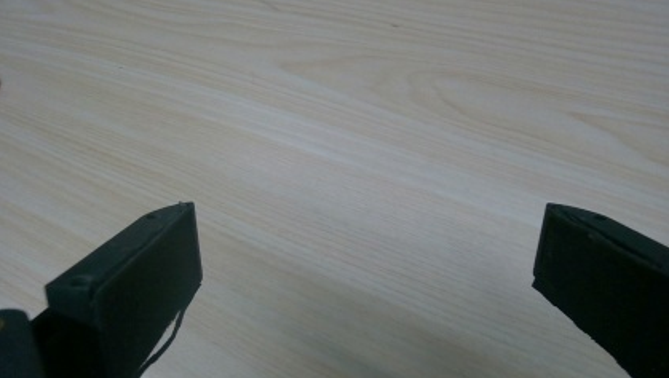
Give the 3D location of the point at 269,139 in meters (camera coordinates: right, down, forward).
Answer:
(-0.034, -0.026, 0.179)

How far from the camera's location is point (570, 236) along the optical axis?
0.241 ft

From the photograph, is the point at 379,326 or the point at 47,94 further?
the point at 47,94

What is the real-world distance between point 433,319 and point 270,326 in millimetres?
61

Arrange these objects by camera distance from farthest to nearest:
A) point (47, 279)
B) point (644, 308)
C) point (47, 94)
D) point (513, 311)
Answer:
point (47, 94) > point (47, 279) > point (513, 311) > point (644, 308)

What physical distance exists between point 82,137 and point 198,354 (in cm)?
14.2

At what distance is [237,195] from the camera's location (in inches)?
6.43

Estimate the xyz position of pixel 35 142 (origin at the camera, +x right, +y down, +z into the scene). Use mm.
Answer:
(-166, -26, 192)

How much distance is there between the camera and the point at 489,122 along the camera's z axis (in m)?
0.174

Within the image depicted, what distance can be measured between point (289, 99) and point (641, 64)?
191 millimetres

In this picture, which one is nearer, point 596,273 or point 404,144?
point 596,273

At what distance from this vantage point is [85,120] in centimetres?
19.8

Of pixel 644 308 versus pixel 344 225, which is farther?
pixel 344 225

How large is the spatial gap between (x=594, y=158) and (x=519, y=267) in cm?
6.8

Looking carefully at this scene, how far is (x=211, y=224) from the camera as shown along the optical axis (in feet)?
0.513

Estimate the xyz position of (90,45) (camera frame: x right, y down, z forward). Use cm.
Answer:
(-16.8, -9.9, 23.7)

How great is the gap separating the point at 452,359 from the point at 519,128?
0.374 feet

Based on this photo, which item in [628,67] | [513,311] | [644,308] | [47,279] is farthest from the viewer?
[628,67]

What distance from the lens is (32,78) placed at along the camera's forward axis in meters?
0.223

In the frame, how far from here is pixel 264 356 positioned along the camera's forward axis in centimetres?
12.6

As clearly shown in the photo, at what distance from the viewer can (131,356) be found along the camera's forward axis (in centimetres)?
5.8

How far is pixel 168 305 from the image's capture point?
0.068m

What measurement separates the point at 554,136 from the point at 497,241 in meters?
0.066
